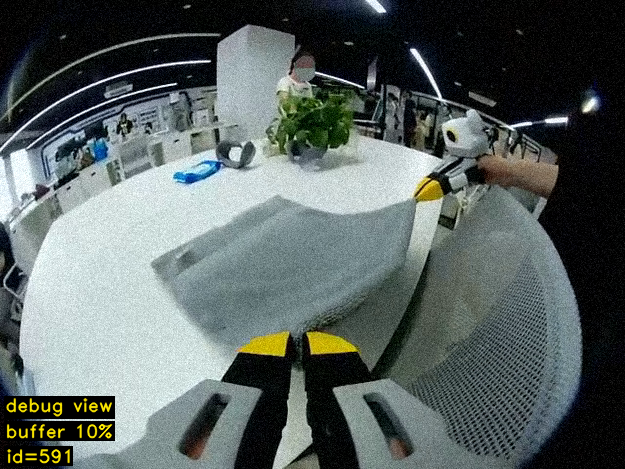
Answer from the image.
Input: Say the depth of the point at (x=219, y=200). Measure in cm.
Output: about 50.7 cm
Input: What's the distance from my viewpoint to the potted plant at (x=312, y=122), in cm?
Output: about 71.3 cm
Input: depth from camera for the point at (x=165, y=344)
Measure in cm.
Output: about 19.0 cm
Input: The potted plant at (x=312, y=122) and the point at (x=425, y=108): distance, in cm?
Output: about 533.8 cm
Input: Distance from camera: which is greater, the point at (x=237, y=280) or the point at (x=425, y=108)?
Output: the point at (x=425, y=108)
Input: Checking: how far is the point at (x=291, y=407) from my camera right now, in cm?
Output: about 15.5 cm
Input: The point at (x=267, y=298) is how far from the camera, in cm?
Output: about 25.7 cm
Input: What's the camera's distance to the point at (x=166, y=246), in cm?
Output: about 34.4 cm
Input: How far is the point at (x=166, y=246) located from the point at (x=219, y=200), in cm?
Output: about 20.5 cm
